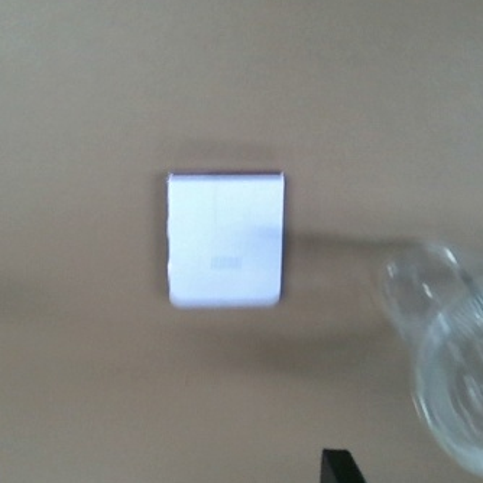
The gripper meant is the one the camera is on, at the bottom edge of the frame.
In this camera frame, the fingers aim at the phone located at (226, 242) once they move up.
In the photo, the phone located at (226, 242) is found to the right of the gripper.
